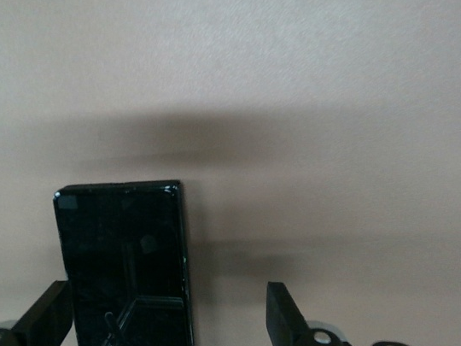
Is the long black phone at 127,276 leftward or rightward of the gripper?
Answer:
left
